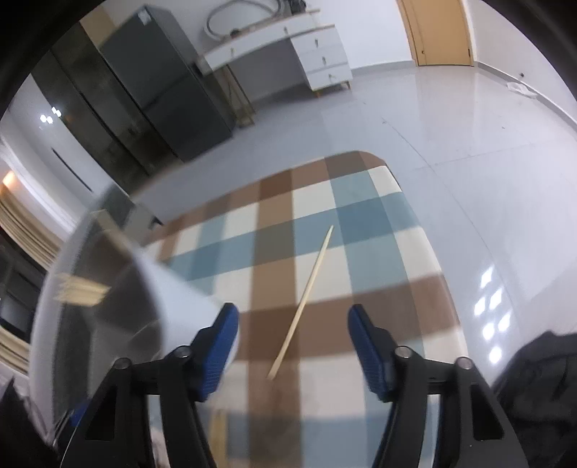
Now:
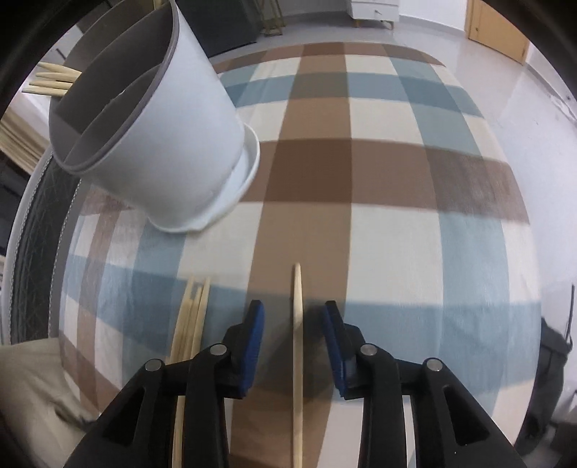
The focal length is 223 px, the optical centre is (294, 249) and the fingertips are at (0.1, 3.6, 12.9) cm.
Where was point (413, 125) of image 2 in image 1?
[345, 273]
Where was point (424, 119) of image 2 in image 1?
[355, 262]
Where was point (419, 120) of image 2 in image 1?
[350, 265]
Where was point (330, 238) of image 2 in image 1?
[289, 383]
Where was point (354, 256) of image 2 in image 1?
[304, 393]
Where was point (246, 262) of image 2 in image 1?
[244, 399]
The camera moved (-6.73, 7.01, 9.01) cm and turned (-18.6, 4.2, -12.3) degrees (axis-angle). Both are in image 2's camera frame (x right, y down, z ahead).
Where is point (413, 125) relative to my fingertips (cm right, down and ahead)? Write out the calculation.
Same point in image 1: (345, 273)
Lens distortion: too large to triangulate
Depth ~ 15.8 cm
Right of the camera ~ 10.9 cm
Down from the camera ~ -11.3 cm
Offset = (right, down, depth) - fingertips = (10.9, -11.3, 15.8) - (0.1, 3.6, 12.9) = (10.8, -14.9, 2.9) cm
Between the fingers? no
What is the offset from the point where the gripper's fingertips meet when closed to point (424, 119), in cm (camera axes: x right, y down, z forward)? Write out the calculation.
Same point in image 1: (355, 262)
Lens distortion: too large to triangulate
Depth ~ 15.8 cm
Right of the camera ~ 12.3 cm
Down from the camera ~ -12.4 cm
Offset = (right, down, depth) - fingertips = (12.3, -12.4, 15.8) - (0.1, 3.6, 12.9) = (12.2, -16.0, 2.9) cm
Between the fingers? no
